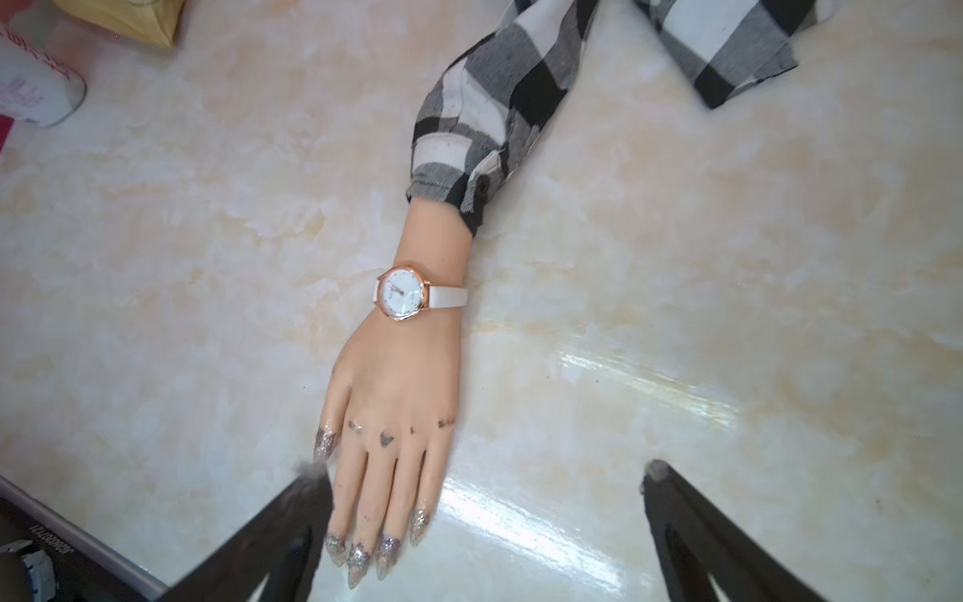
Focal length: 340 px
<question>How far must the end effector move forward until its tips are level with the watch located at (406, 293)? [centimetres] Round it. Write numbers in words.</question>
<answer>eleven centimetres</answer>
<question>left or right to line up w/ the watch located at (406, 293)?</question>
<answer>left</answer>
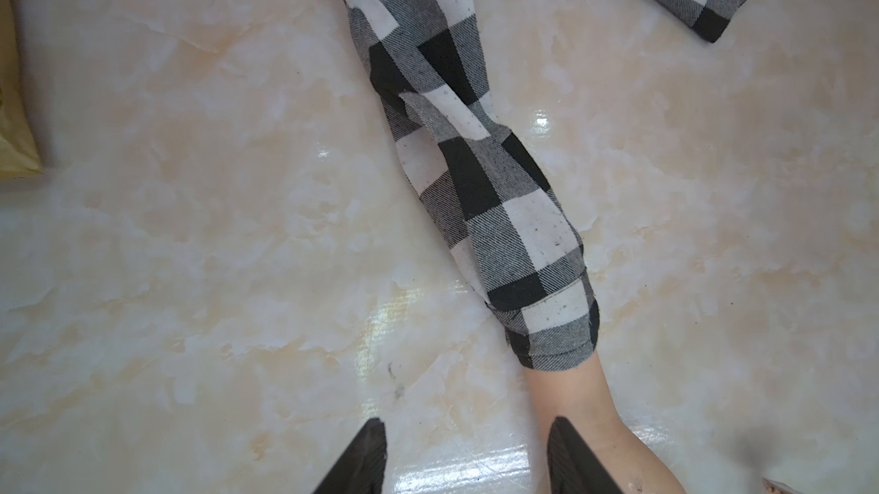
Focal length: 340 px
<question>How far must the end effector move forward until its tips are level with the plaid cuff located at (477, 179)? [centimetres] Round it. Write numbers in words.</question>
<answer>ten centimetres</answer>
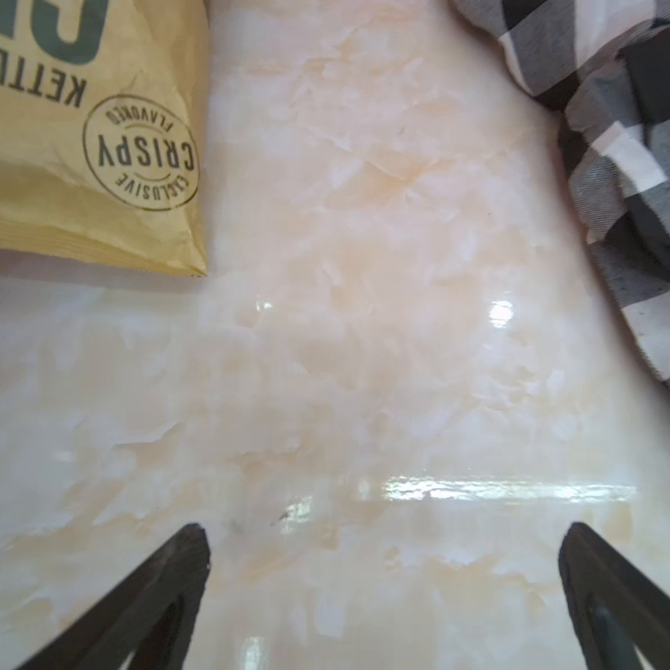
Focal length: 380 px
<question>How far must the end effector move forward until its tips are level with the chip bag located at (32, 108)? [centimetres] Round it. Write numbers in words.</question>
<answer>ten centimetres</answer>
